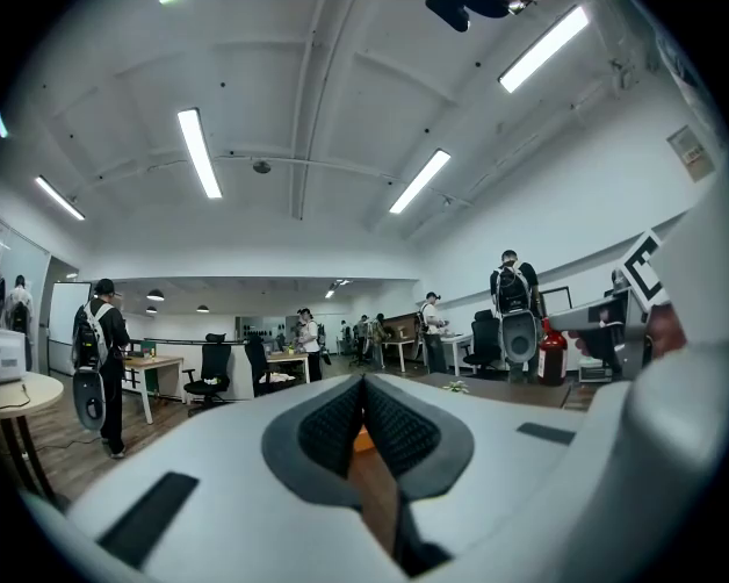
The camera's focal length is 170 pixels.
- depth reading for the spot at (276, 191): 267 centimetres
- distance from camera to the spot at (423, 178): 195 centimetres
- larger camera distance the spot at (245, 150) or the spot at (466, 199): The spot at (466, 199)
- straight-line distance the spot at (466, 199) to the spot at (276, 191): 343 centimetres
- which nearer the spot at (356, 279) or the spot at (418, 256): The spot at (356, 279)
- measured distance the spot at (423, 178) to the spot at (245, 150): 251 centimetres
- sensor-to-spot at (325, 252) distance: 337 centimetres
